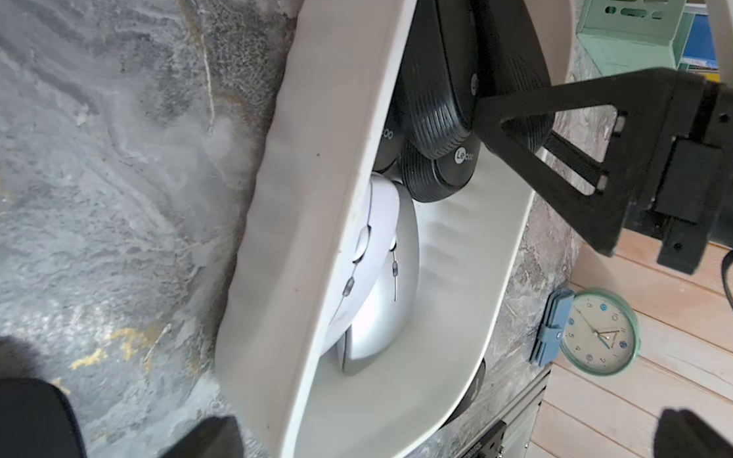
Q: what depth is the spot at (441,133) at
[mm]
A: 184 millimetres.
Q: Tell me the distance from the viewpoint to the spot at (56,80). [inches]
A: 5.4 inches.
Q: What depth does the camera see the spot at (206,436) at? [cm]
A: 9.4 centimetres.
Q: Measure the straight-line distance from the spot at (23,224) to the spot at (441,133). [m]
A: 0.138 metres.
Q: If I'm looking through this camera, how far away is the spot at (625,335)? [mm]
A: 629 millimetres.
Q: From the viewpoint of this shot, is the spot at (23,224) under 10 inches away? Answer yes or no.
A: Yes.
